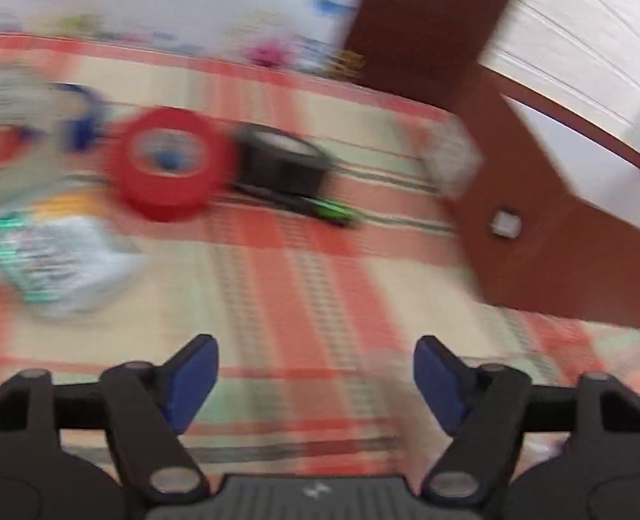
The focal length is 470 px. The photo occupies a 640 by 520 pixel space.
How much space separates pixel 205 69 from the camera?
38.5 cm

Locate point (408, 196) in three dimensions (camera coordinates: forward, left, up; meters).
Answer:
(0.371, -0.070, 0.051)

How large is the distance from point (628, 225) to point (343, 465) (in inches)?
9.13

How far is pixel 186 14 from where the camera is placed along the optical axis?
0.391 metres

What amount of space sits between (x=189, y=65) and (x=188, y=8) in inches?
2.56

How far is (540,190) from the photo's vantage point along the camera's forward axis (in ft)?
0.905

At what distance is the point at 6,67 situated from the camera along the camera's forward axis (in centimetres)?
20.0

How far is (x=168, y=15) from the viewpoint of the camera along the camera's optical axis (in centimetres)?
38.5

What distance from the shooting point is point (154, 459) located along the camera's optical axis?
66 mm

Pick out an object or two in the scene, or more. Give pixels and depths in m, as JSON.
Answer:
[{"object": "battery", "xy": [320, 211], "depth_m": 0.299}, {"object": "crinkled packet", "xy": [54, 258], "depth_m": 0.175}, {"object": "plaid cloth", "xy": [263, 284], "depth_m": 0.245}, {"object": "blue roll", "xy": [82, 119], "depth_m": 0.253}, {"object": "black tape", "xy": [282, 163], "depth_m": 0.280}, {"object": "brown box", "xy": [567, 233], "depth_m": 0.266}]

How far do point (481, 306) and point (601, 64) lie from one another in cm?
57.5

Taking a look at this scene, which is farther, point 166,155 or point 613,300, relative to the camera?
point 613,300

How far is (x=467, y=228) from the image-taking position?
0.346 m

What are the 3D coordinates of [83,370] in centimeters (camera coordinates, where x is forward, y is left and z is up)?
(17.2, 9.6, -4.6)

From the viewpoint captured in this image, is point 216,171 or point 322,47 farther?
point 322,47

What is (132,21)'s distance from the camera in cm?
37.8

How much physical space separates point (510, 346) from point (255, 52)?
362mm

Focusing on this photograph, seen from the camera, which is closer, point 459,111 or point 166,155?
point 166,155
